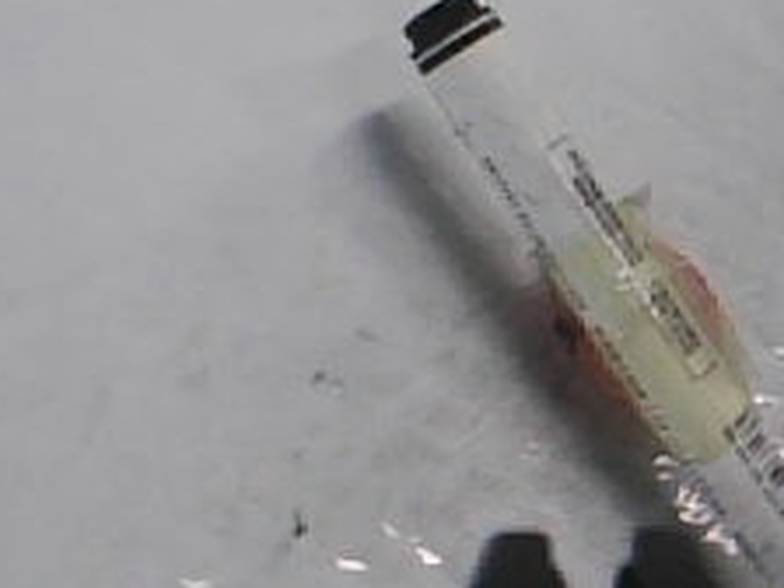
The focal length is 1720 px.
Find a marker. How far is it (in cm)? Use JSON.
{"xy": [691, 393], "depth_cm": 27.5}
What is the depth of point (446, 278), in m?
0.284
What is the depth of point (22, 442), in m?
0.242
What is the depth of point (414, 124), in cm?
29.1
